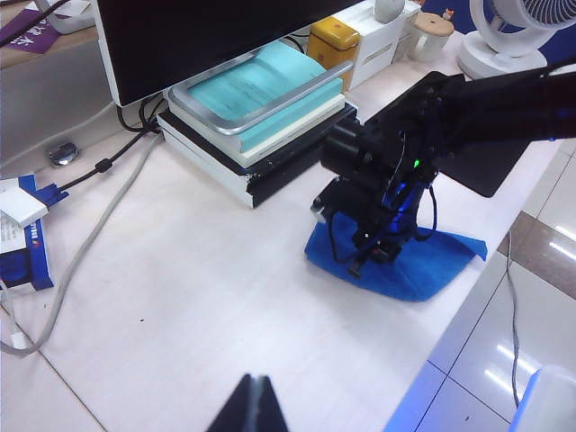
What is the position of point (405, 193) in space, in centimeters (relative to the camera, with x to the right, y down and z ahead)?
(11.2, -2.4, 41.8)

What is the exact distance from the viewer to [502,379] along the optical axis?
1323 millimetres

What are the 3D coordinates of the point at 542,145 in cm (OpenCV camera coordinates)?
(50.4, -14.7, 83.9)

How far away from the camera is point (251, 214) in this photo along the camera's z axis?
62.5 cm

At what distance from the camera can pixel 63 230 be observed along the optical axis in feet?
1.849

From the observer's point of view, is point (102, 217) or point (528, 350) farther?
point (528, 350)

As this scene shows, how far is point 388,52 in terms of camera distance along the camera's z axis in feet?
3.018

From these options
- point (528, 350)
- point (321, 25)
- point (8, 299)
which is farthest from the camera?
point (528, 350)

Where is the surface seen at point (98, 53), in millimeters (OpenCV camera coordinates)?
(-282, -235, 588)

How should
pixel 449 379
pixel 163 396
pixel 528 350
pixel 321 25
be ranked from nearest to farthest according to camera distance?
1. pixel 163 396
2. pixel 321 25
3. pixel 449 379
4. pixel 528 350

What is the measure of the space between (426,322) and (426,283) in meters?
0.056

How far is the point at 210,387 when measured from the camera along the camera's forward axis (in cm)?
45.7

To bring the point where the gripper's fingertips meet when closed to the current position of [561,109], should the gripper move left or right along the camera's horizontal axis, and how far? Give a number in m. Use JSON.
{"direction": "right", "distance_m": 0.200}

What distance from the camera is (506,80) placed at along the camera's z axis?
329 millimetres

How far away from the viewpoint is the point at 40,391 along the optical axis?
43.2 cm

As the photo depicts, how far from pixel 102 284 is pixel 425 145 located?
1.378ft

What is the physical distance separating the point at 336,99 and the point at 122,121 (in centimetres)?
36.2

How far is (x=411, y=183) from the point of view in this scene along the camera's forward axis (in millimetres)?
404

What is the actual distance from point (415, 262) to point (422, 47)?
1.966ft

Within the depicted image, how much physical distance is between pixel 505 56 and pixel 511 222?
0.487m

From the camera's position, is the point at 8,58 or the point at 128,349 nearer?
the point at 128,349

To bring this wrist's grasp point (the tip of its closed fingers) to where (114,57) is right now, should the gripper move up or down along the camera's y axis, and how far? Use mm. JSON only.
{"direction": "up", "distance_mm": 203}

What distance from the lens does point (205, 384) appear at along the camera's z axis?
1.504 feet

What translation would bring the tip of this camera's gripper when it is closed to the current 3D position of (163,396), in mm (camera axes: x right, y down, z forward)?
(-134, 156, 350)

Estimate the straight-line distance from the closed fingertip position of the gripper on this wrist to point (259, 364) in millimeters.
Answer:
409

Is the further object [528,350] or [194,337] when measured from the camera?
[528,350]

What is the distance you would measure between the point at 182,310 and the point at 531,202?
6.056 ft
